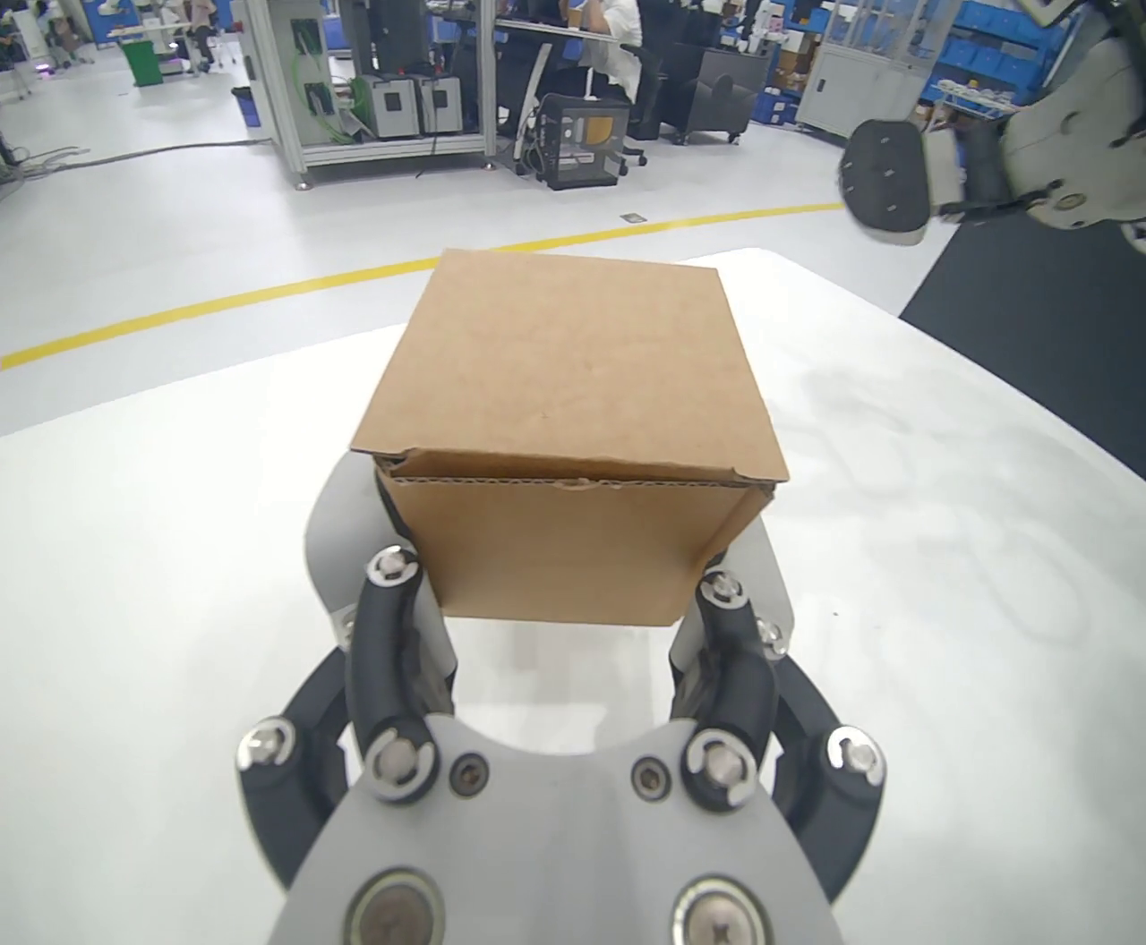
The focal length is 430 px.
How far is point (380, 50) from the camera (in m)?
2.370
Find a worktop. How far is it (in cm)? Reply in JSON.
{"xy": [180, 538], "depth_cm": 20.9}
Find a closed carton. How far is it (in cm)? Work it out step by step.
Pixel: (564, 394)
Edge pixels: (357, 428), (780, 450)
Size in pixels = √((780 − 357)² + (450 − 428)²) = 424 px
Actual size ≈ 8.1 cm
Distance = focal length × actual size ÷ size in pixels = 430 × 8.1 ÷ 424 = 8.2 cm
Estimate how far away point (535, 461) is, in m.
0.079
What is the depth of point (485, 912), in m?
0.045
